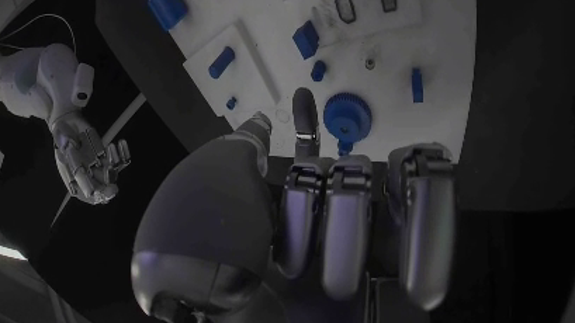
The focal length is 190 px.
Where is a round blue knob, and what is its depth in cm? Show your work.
Pixel: (345, 117)
Edge pixels: (327, 131), (370, 110)
Size in pixels = sqrt((370 - 327)^2 + (131 - 110)^2) = 48 px
Real size ≈ 5.7 cm
Depth = focal length * real size / size in pixels = 190 * 5.7 / 48 = 22.6 cm
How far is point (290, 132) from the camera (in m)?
0.306
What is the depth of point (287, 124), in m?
0.295
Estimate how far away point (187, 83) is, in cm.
37.3
